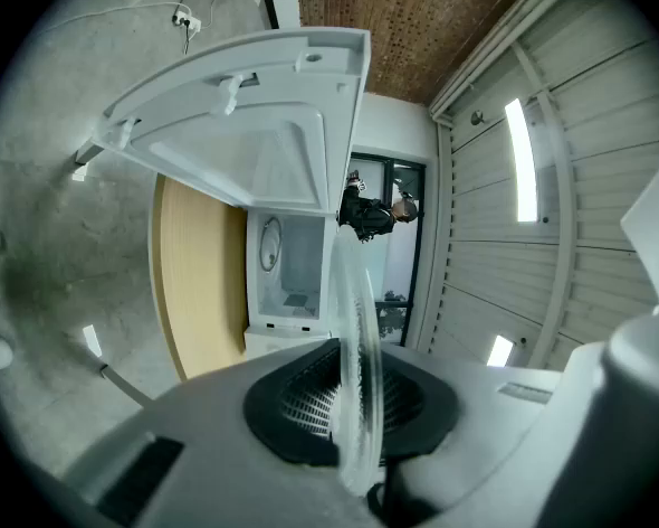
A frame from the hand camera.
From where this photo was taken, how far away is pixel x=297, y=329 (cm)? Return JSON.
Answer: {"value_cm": 42}
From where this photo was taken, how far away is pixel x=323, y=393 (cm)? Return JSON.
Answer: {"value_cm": 9}
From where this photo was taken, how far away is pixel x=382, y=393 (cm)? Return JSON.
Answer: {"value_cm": 7}
